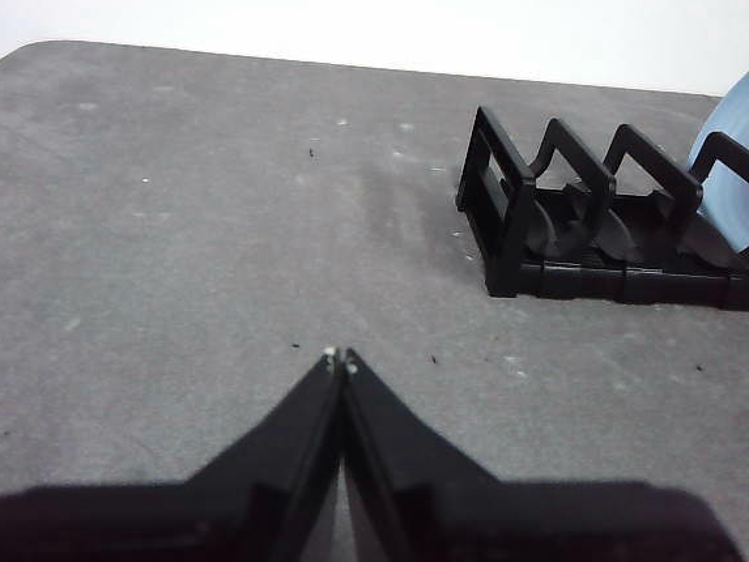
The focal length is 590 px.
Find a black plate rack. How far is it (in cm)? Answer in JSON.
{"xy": [575, 241], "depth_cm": 36.6}
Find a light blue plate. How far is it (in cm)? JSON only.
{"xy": [724, 205], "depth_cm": 41.4}
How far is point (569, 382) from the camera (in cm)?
30.8
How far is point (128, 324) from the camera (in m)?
0.311
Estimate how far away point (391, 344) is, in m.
0.319
